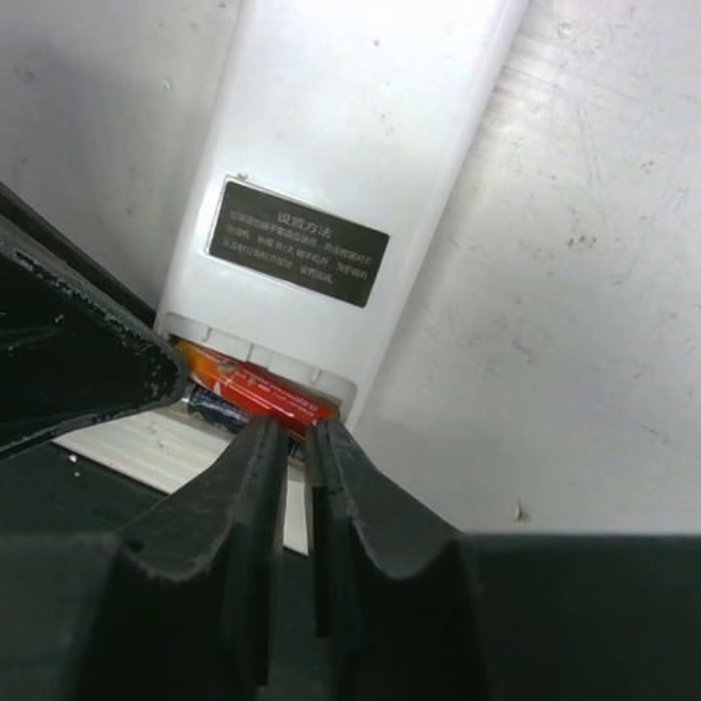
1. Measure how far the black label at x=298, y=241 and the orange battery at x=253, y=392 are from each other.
It comes to 0.038 metres.
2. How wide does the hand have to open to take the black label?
Maybe 0.017 metres.
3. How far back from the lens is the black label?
About 0.138 metres from the camera.
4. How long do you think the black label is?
Around 0.037 metres long.
